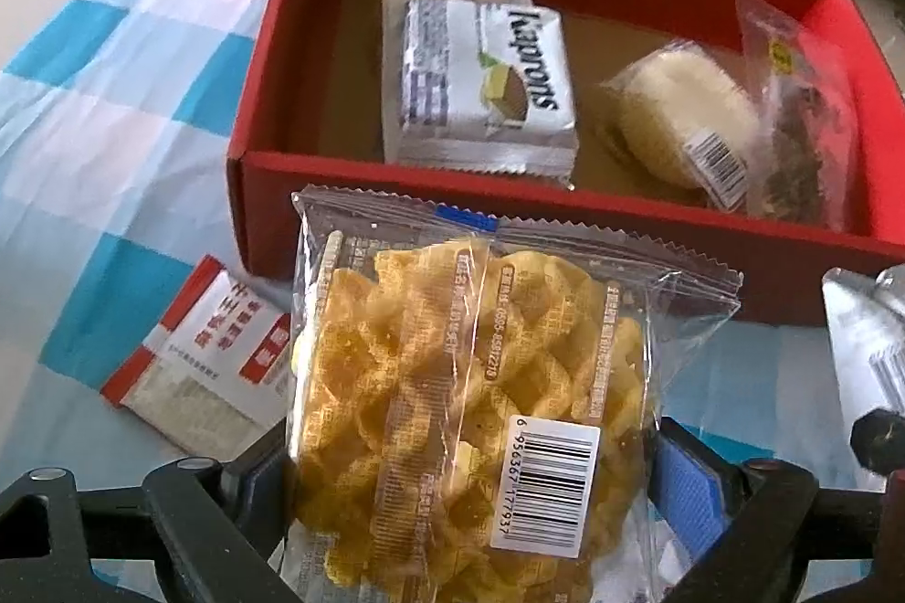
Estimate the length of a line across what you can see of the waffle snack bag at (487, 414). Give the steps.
Real span ≈ 7.0 cm
Edges: (293, 407), (654, 421)
Span in the image = √((654 − 293)² + (421 − 407)²) = 361 px
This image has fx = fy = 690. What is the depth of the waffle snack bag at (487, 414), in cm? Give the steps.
Depth = focal length × real span / span in the image = 690 × 7.0 / 361 = 13.4 cm
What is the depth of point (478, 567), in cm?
11.9
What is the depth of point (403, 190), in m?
0.189
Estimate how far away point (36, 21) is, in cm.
59.9
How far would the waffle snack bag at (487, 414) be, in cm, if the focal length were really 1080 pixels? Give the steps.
Depth = focal length × real span / span in the image = 1080 × 7.0 / 361 = 20.9 cm
